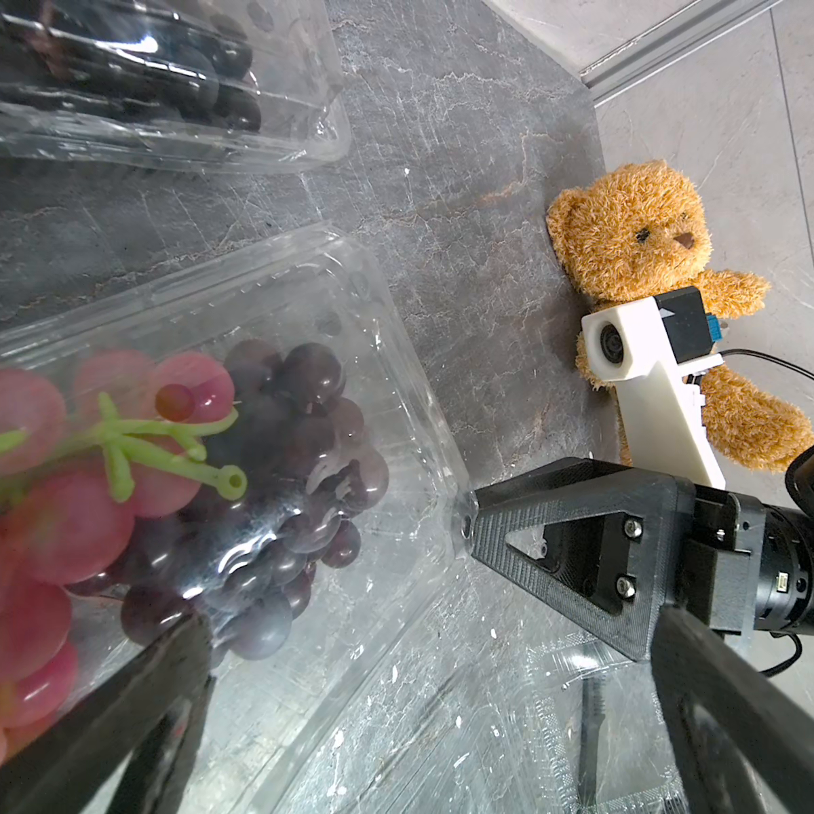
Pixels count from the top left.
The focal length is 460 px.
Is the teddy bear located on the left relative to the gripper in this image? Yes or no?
no

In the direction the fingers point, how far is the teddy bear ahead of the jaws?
0.333 m

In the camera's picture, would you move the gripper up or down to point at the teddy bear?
up

